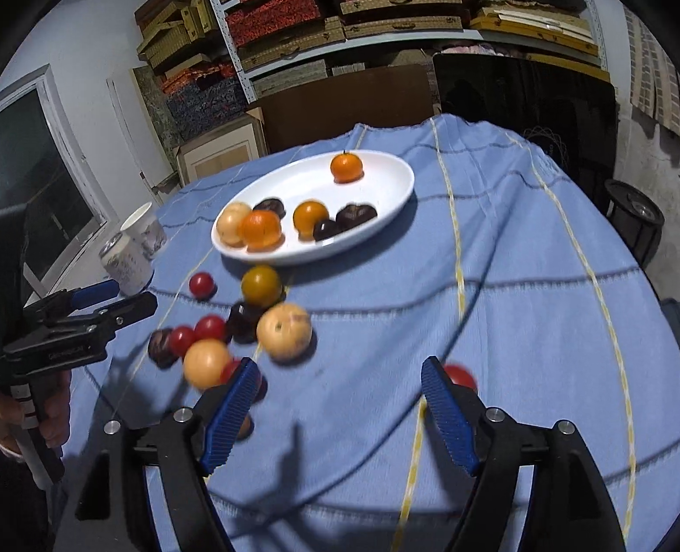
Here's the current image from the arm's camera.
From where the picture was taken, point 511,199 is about 23.3 centimetres away.
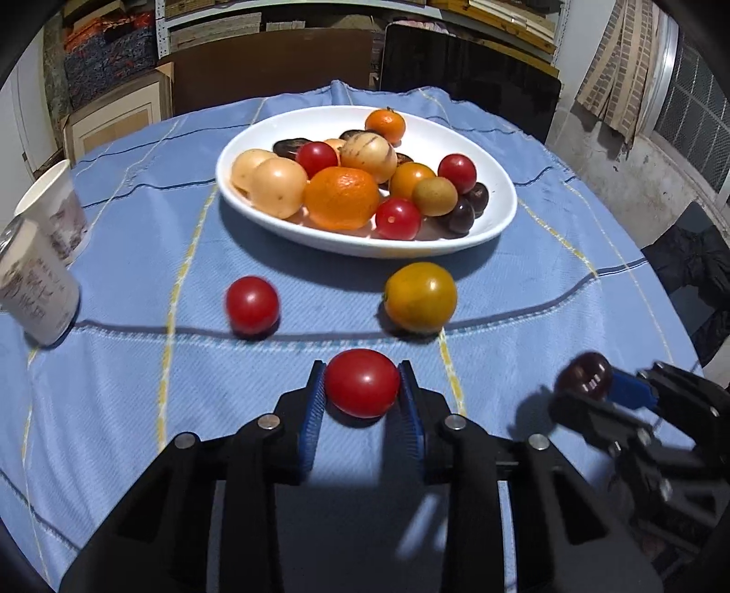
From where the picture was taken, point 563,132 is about 105.6 centimetres away.
